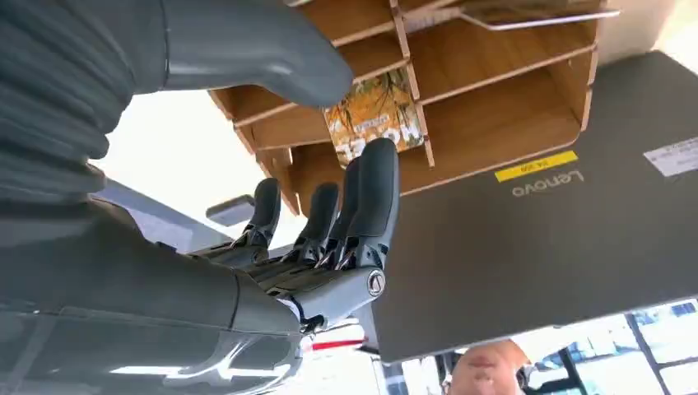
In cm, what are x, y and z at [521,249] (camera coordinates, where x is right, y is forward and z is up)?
(14.1, 29.0, -4.1)

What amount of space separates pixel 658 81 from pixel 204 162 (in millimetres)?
480

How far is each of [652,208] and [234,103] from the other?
0.32m

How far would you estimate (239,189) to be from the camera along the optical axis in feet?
1.51

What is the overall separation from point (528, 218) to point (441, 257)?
0.08 m

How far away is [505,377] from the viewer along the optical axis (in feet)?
2.33

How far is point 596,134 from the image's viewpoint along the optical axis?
33.6 cm

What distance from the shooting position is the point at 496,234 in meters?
0.30

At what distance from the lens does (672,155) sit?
11.82 inches

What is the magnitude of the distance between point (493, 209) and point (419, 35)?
170 mm

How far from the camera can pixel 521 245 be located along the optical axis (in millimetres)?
292

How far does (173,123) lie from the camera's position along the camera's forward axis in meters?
0.33

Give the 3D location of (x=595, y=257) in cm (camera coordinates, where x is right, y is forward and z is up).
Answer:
(18.7, 26.9, -4.3)

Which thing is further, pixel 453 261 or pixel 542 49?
pixel 453 261

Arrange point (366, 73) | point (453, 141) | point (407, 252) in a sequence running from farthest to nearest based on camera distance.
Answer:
point (407, 252) > point (453, 141) > point (366, 73)

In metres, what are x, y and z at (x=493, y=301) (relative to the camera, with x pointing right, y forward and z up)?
(0.110, 0.272, -0.078)

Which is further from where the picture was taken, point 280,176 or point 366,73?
point 280,176

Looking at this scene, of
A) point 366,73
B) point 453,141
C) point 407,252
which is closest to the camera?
point 366,73

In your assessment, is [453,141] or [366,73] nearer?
[366,73]

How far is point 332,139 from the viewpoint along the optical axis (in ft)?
0.74

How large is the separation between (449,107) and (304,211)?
131mm

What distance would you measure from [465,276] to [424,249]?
1.67 inches

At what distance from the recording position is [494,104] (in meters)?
0.25
